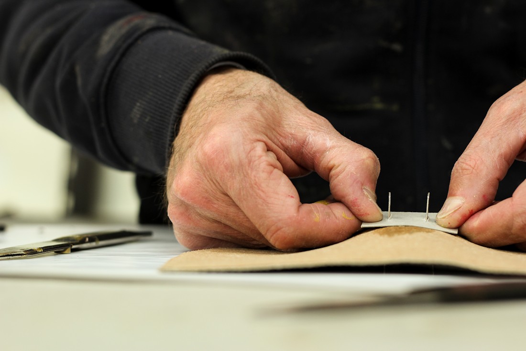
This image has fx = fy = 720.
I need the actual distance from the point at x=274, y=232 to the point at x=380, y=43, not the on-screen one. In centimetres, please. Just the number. 25.6
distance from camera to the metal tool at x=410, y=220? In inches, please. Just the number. 15.1
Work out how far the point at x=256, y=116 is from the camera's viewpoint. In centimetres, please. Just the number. 38.6
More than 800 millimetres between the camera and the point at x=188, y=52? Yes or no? No
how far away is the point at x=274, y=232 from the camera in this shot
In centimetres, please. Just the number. 36.7
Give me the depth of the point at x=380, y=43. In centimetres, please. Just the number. 56.7
